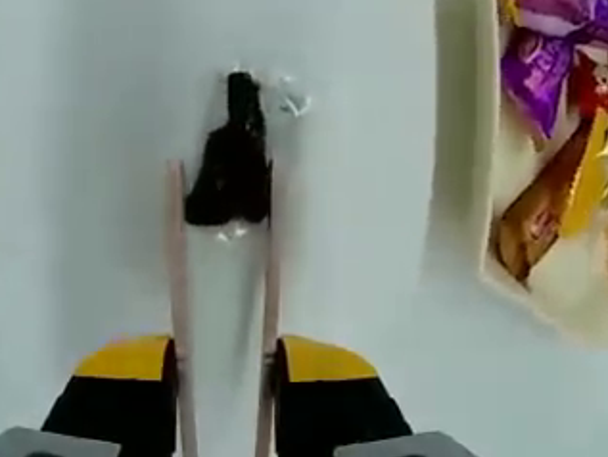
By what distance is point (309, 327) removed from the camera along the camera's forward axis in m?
0.16

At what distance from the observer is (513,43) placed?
132 mm

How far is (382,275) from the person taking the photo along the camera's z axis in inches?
6.25

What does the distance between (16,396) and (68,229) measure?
0.315ft

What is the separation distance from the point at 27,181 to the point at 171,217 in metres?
0.06

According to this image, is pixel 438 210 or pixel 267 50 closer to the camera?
pixel 267 50

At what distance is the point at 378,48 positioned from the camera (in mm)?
135

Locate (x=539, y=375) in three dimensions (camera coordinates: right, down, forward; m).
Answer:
(0.143, 0.093, 0.203)

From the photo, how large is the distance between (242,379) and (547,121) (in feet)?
0.52

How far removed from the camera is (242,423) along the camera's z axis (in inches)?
6.57

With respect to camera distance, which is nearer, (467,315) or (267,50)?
(267,50)

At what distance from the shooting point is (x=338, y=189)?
0.477 feet

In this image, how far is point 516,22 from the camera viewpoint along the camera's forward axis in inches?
4.74

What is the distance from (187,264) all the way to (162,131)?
0.158 ft

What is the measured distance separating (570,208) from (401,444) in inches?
4.67

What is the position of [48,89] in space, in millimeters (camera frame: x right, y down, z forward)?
(-89, -46, 115)

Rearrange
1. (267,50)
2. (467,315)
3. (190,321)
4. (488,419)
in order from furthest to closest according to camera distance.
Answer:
(488,419) → (467,315) → (190,321) → (267,50)

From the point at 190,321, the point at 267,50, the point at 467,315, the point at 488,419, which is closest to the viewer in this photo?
the point at 267,50

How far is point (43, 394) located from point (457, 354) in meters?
0.19

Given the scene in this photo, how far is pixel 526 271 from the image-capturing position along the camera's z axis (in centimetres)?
15.6

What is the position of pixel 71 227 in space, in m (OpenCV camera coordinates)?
(-0.083, 0.002, 0.130)

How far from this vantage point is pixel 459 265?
166 mm

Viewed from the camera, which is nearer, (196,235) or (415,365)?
(196,235)
